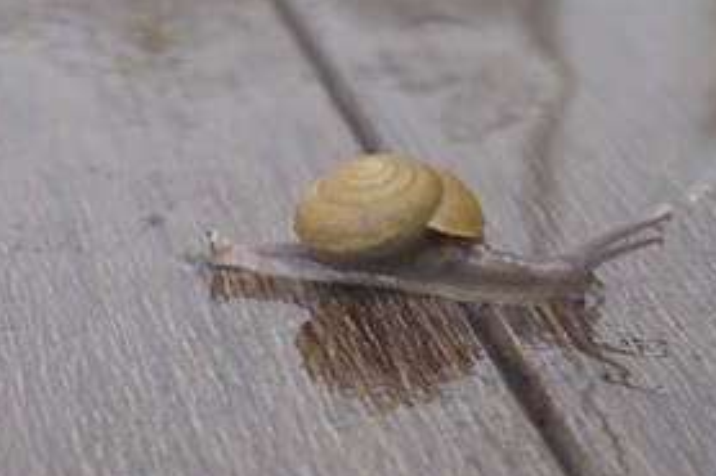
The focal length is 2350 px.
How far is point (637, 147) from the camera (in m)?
0.273
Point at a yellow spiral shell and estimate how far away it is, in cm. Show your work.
Pixel: (385, 209)
Endpoints: (297, 217), (477, 201)
Apparent size = sqrt((477 - 297)^2 + (217 - 201)^2) = 181 px
Actual size ≈ 1.9 cm
Depth = focal length * actual size / apparent size = 2350 * 1.9 / 181 = 24.7 cm
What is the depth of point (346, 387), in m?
0.226
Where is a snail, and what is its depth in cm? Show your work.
Pixel: (421, 238)
Endpoints: (209, 232), (658, 243)
Apparent size = sqrt((658 - 209)^2 + (243 - 232)^2) = 449 px
Actual size ≈ 4.7 cm
Depth = focal length * actual size / apparent size = 2350 * 4.7 / 449 = 24.6 cm
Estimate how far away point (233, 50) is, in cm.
29.5
